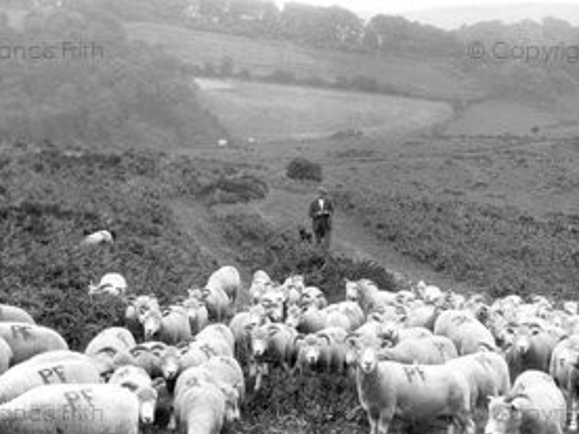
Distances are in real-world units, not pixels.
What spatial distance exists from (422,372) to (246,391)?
3.50 metres

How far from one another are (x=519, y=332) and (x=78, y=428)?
9.59 meters

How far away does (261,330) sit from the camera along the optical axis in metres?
16.2

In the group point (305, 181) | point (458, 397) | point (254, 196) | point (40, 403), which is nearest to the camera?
point (40, 403)

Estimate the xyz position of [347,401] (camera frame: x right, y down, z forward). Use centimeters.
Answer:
(99, 315, 1461)

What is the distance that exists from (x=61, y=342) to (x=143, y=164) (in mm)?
34976

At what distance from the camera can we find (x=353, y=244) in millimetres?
35386

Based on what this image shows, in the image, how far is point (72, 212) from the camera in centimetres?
3071

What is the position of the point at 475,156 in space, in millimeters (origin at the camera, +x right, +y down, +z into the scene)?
(14204, -4643, 65257)

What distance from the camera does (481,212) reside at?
44384 millimetres

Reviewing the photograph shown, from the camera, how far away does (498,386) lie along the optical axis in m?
14.5

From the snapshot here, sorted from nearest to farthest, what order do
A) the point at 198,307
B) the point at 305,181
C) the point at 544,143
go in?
the point at 198,307
the point at 305,181
the point at 544,143

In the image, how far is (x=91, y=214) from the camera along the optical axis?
30.9 m

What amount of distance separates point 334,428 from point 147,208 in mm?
23709

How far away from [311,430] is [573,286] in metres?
21.4

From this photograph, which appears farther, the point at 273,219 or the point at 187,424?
the point at 273,219

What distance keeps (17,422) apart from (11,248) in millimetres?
12593

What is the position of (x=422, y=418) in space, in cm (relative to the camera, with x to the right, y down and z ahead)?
(214, 324, 1370)

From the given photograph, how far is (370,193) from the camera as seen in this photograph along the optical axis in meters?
47.6

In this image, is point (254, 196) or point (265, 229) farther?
point (254, 196)

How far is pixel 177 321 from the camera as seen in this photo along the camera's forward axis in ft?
58.6

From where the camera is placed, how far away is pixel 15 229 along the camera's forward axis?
82.7ft
